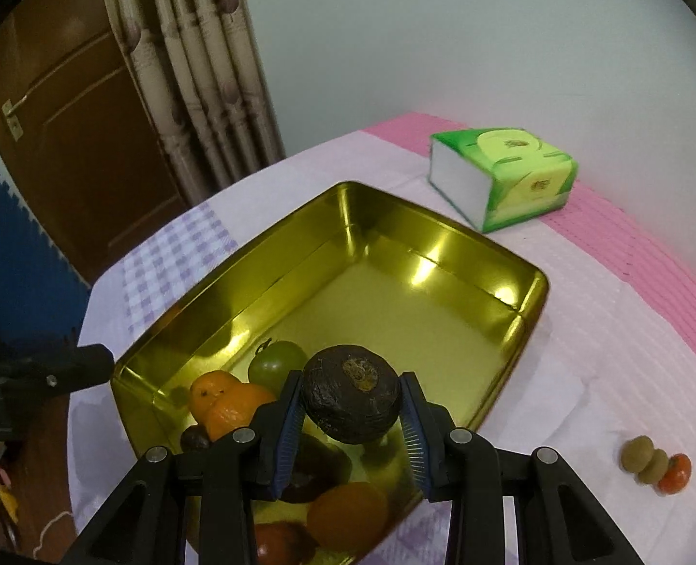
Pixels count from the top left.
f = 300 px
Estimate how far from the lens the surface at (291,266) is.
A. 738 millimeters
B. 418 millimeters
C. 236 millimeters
C.
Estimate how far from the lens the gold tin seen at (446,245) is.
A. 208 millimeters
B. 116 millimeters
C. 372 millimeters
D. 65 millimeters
A.
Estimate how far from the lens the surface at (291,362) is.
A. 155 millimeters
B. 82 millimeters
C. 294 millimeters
A.
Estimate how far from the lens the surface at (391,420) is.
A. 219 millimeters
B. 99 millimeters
B.
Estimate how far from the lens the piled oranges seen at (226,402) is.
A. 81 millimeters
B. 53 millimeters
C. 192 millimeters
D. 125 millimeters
D.
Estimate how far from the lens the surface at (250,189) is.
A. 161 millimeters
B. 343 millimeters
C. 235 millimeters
B.
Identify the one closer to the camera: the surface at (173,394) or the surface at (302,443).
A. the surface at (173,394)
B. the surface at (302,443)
B.
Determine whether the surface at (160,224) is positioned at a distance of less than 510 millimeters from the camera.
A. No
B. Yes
A.
